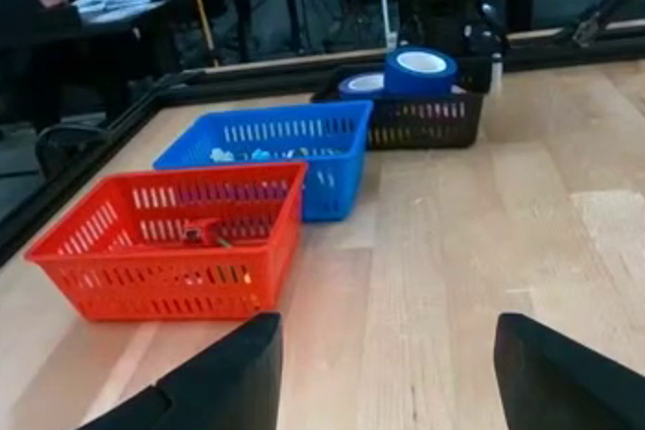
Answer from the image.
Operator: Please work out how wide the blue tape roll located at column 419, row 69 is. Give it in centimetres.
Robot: 6.1 centimetres
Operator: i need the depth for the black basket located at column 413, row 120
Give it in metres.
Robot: 0.520 metres
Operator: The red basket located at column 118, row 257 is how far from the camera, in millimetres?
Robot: 335 millimetres
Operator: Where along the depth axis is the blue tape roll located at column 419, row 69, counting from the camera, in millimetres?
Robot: 529 millimetres
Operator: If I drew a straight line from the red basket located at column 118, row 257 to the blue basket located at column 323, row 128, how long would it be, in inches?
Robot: 9.1 inches
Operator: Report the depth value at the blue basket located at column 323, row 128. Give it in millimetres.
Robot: 509 millimetres
